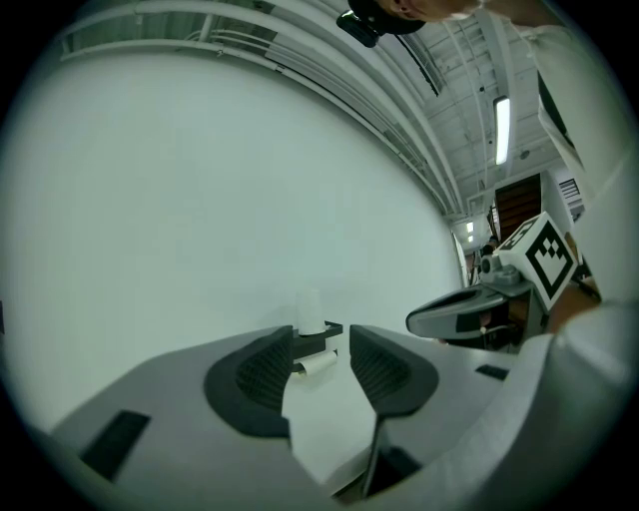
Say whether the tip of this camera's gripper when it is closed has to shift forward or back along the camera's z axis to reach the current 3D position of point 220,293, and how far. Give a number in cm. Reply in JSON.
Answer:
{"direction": "forward", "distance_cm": 19.6}

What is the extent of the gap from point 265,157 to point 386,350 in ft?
1.969

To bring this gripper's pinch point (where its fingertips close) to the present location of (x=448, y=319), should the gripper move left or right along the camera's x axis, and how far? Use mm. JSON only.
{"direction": "right", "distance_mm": 112}

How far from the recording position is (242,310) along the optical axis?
32.5 cm

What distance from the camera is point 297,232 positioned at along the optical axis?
18.55 inches

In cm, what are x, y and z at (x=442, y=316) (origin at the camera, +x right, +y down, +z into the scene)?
(11.6, 6.0, 11.4)

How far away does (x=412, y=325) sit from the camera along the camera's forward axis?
0.144 meters

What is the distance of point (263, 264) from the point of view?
38.4cm

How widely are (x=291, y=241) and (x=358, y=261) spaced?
0.309 m

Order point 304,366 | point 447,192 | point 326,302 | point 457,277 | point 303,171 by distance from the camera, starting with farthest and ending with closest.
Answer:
point 457,277 > point 447,192 > point 303,171 > point 326,302 > point 304,366

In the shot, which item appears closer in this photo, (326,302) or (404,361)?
(404,361)

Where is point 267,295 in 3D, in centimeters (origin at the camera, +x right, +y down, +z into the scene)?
(-13.9, 10.9, 37.0)

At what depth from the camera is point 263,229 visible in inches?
15.98

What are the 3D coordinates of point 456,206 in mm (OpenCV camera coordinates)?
(2824, -1000, 2426)

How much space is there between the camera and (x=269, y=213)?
0.427 meters

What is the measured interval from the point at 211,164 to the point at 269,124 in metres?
0.345

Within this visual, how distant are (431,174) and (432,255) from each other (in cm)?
124.9

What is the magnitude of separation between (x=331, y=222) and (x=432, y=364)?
558 millimetres

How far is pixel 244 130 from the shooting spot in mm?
428

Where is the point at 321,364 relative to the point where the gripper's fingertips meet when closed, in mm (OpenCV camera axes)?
(-5, 212, 203)

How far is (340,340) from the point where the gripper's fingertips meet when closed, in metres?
0.441

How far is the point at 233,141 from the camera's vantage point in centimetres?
39.6

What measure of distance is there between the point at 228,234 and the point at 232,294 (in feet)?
0.498

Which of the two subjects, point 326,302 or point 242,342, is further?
point 326,302

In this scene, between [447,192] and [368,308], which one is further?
[447,192]

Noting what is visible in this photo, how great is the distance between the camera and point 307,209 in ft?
1.703

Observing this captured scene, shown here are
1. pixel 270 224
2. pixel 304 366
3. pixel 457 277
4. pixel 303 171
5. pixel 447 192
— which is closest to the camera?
pixel 304 366
